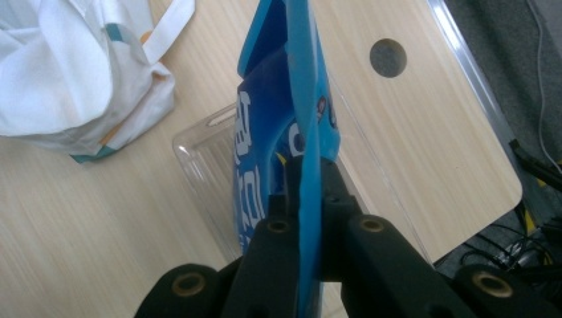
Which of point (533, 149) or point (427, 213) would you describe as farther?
point (533, 149)

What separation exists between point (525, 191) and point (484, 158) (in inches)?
35.75

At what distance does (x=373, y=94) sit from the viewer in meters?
0.350

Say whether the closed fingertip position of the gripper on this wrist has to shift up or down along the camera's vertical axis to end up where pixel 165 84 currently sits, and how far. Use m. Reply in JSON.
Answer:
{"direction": "up", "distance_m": 0.083}

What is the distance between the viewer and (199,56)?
32.3 centimetres

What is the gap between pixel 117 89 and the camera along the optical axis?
268 mm

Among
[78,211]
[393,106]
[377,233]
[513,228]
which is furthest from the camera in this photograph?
[513,228]

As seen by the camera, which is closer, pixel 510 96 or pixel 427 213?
pixel 427 213

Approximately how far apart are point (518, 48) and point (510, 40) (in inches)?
1.66

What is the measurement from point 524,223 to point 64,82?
1.338m

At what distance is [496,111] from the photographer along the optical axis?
1024mm

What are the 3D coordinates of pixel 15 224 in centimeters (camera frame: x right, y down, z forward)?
(-27.2, 6.7, 29.4)

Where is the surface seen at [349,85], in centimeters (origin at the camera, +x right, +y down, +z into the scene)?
(8.3, -8.8, 34.6)

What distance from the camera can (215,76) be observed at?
0.325 m

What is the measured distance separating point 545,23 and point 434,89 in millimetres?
1136

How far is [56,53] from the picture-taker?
263mm

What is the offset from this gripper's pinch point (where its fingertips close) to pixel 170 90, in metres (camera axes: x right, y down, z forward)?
(-0.122, -0.077, 0.184)

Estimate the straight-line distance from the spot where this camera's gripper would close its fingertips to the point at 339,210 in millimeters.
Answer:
36

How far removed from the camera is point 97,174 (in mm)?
305

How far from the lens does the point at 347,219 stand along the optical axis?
3.03 inches

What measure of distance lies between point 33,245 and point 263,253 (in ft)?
1.146

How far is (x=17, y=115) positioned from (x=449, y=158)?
1.548 feet

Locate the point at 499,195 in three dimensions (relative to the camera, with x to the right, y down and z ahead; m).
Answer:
(0.279, 0.046, 0.364)

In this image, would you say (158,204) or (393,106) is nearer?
(158,204)

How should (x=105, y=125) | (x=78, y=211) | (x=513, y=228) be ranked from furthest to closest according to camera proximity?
1. (x=513, y=228)
2. (x=78, y=211)
3. (x=105, y=125)

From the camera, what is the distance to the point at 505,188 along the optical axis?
0.365 meters

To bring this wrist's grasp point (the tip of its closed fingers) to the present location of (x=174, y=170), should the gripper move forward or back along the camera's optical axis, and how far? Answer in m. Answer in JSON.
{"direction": "forward", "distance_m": 0.204}
